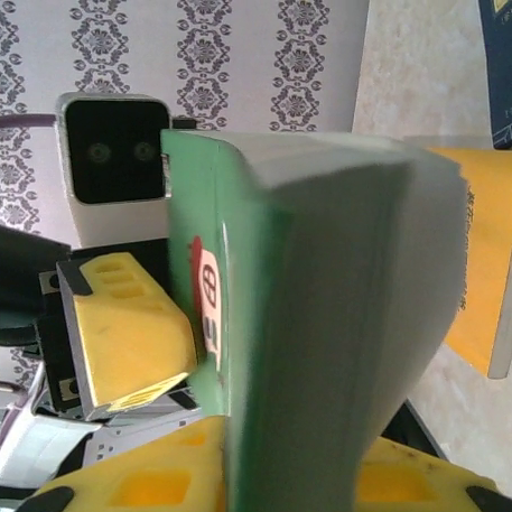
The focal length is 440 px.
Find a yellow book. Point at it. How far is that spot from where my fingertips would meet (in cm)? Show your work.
Where the fingertips would meet: at (273, 440), depth ≈ 9.3 cm
Yellow book: at (510, 182), depth ≈ 25.9 cm
Ahead = object depth - fingertip depth = 25.9 - 9.3 = 16.6 cm
Right of the fingertips ≈ 14.1 cm
Down from the fingertips ≈ -8.9 cm
Straight-line distance = sqrt(ahead^2 + right^2 + down^2) = sqrt(16.6^2 + 14.1^2 + (-8.9)^2) = 23.5 cm
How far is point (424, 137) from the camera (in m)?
0.398
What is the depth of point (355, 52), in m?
0.615
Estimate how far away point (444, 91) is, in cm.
36.6
